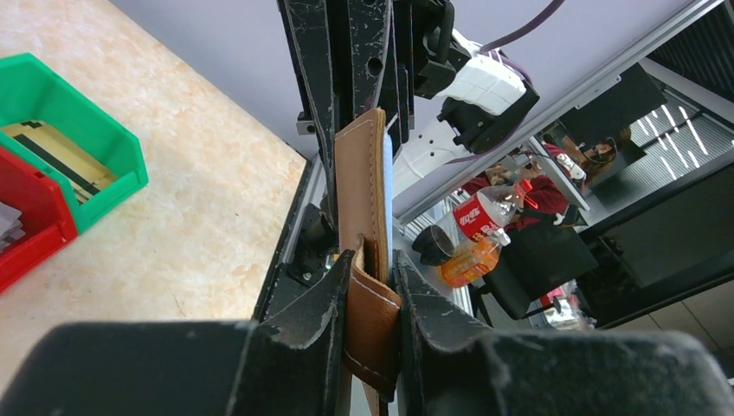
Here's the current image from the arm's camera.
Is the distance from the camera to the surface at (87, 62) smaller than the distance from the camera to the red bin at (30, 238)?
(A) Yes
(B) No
B
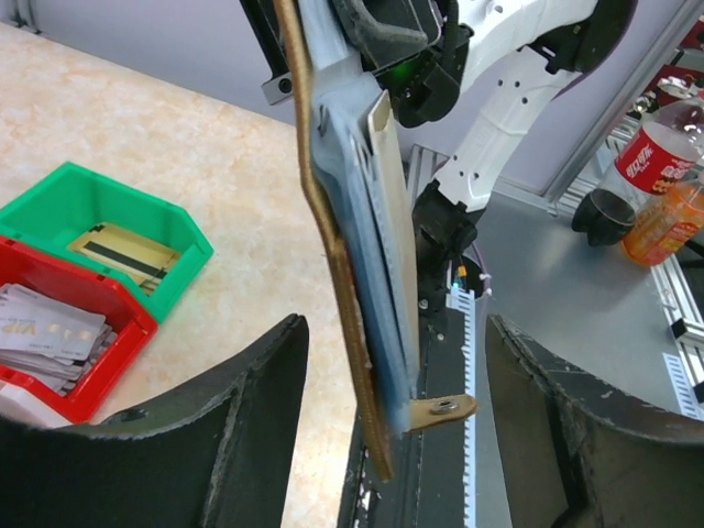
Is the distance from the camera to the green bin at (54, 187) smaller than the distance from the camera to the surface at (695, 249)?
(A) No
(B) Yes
B
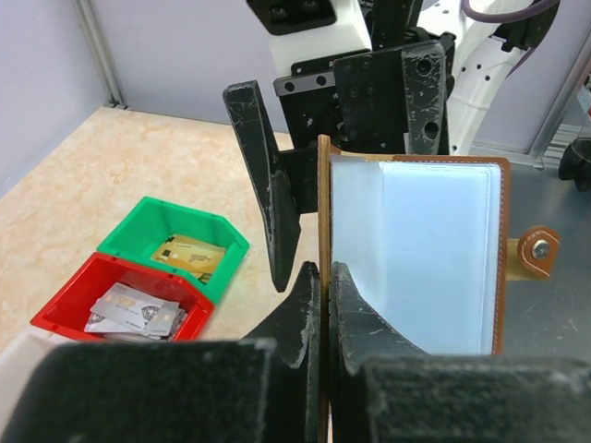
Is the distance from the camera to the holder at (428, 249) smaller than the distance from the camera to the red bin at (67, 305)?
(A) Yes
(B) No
A
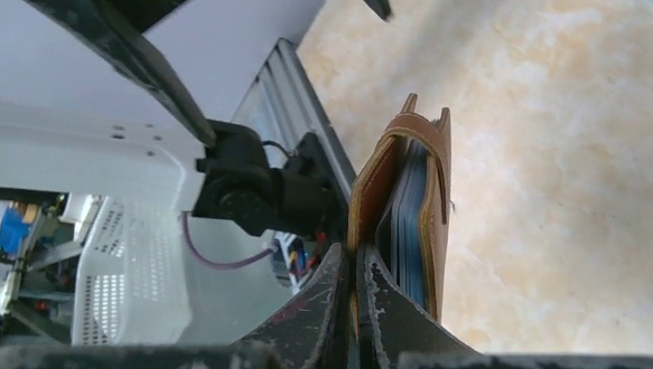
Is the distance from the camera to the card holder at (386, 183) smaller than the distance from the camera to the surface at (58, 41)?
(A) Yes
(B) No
A
